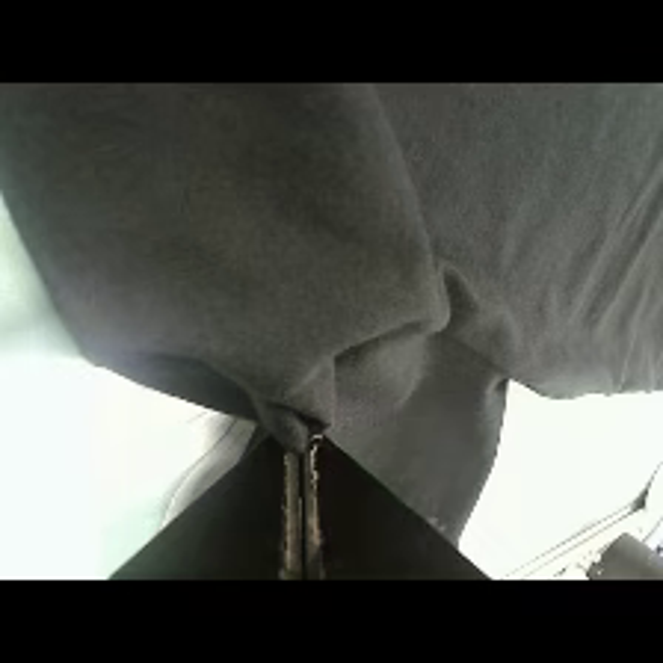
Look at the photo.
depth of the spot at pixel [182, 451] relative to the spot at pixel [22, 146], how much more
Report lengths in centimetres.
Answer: About 6.7cm
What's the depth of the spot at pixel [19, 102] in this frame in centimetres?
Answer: About 11.7cm
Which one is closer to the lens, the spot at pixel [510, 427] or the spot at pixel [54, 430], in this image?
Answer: The spot at pixel [54, 430]
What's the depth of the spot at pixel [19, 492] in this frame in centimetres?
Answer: About 15.7cm
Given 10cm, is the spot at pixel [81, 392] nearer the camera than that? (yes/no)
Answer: No
